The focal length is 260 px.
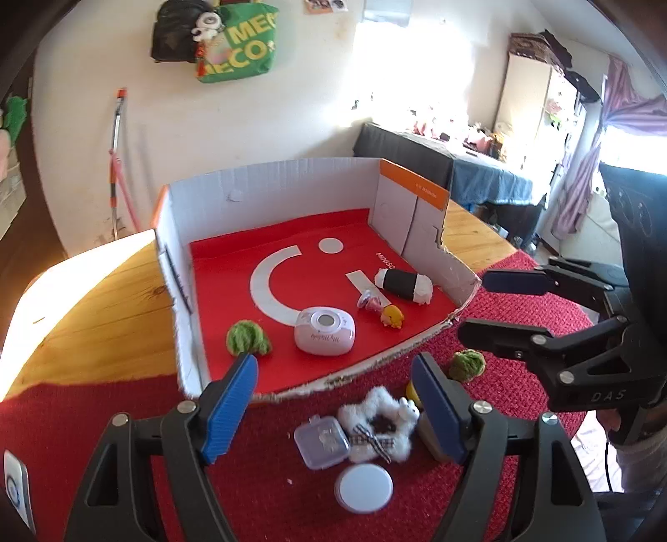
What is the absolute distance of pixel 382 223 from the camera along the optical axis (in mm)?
361

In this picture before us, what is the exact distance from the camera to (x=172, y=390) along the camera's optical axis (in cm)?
18.1

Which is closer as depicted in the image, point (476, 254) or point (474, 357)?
point (474, 357)

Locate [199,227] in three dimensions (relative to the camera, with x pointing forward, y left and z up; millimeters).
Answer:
(278, 165, 73)

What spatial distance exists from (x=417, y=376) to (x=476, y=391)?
0.162 metres

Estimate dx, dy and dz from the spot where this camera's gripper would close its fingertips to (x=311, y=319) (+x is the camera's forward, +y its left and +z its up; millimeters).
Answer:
(91, 19, 7)

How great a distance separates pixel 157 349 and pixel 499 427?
11.04 inches

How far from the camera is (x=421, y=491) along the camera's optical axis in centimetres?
14.2

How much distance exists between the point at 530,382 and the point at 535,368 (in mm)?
161

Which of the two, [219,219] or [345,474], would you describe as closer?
[345,474]

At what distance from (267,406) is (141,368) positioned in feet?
0.449

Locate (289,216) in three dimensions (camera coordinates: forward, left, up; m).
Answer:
(0.325, 0.057, 0.094)

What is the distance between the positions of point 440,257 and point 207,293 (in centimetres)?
27.2

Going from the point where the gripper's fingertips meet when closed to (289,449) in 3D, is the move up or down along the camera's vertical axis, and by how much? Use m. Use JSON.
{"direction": "down", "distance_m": 0.087}

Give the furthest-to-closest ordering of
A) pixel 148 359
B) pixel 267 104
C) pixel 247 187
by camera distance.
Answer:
pixel 267 104 → pixel 247 187 → pixel 148 359

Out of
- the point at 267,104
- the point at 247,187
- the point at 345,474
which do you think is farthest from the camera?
the point at 267,104

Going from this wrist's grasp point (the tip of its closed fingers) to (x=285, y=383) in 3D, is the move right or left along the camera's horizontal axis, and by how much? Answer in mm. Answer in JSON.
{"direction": "left", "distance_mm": 40}

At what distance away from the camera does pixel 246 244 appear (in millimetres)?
319

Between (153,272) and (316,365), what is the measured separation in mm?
267

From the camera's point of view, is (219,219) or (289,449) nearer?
(289,449)

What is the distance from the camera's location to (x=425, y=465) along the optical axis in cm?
15.8

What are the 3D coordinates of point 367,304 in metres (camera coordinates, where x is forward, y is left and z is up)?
(0.263, -0.035, -0.018)

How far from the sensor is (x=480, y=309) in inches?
11.63

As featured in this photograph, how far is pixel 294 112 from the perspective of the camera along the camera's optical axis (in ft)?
3.366

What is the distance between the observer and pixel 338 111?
1.129m

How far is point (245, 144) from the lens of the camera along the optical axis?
103.4 cm

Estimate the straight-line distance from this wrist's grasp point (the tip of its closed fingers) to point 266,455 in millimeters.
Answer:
106
